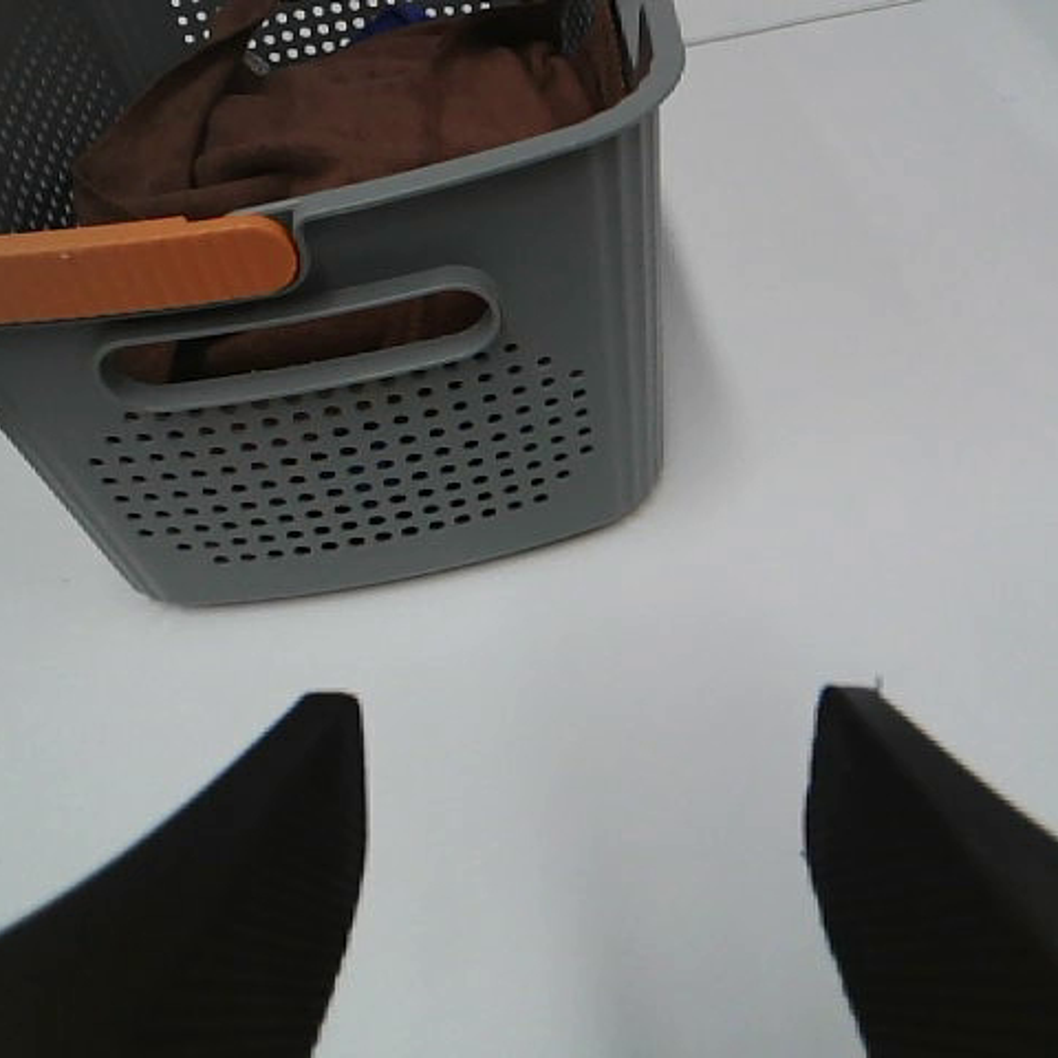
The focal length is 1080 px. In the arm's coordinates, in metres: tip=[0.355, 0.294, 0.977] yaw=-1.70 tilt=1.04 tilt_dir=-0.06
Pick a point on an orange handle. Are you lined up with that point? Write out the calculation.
Orange handle: at (80, 270)
Going straight down, the gripper lands: below the image
Offset right in the image ≈ -0.140 m
Offset up in the image ≈ 0.174 m
Image right, in the arm's axes = (cos(yaw), sin(yaw)) = (cos(-1.70), sin(-1.70)) = (-0.129, -0.992)
Image up, in the arm's axes = (-sin(yaw), cos(yaw)) = (0.992, -0.129)
Move = offset right × image right + offset up × image up = -0.140 × (-0.129, -0.992) + 0.174 × (0.992, -0.129) = (0.191, 0.116) m
New position = tip + move = (0.355, 0.294) + (0.191, 0.116) = (0.546, 0.410) m
Distance to move = √(0.191² + 0.116²) = 0.223 m
Lined up (within 0.02 m)? 0.223 ≥ 0.02, so no
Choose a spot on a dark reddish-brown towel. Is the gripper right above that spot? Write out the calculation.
Dark reddish-brown towel: at (355, 122)
Going straight down, the gripper lands: below the image
Offset right in the image ≈ -0.103 m
Offset up in the image ≈ 0.336 m
Image right, in the arm's axes = (cos(yaw), sin(yaw)) = (cos(-1.70), sin(-1.70)) = (-0.129, -0.992)
Image up, in the arm's axes = (-sin(yaw), cos(yaw)) = (0.992, -0.129)
Move = offset right × image right + offset up × image up = -0.103 × (-0.129, -0.992) + 0.336 × (0.992, -0.129) = (0.347, 0.059) m
New position = tip + move = (0.355, 0.294) + (0.347, 0.059) = (0.702, 0.353) m
Distance to move = √(0.347² + 0.059²) = 0.352 m
Lined up (within 0.02 m)? 0.352 ≥ 0.02, so no
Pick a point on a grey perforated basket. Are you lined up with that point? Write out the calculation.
Grey perforated basket: at (386, 452)
Going straight down, the gripper lands: below the image
Offset right in the image ≈ -0.083 m
Offset up in the image ≈ 0.191 m
Image right, in the arm's axes = (cos(yaw), sin(yaw)) = (cos(-1.70), sin(-1.70)) = (-0.129, -0.992)
Image up, in the arm's axes = (-sin(yaw), cos(yaw)) = (0.992, -0.129)
Move = offset right × image right + offset up × image up = -0.083 × (-0.129, -0.992) + 0.191 × (0.992, -0.129) = (0.200, 0.058) m
New position = tip + move = (0.355, 0.294) + (0.200, 0.058) = (0.555, 0.352) m
Distance to move = √(0.200² + 0.058²) = 0.208 m
Lined up (within 0.02 m)? 0.208 ≥ 0.02, so no
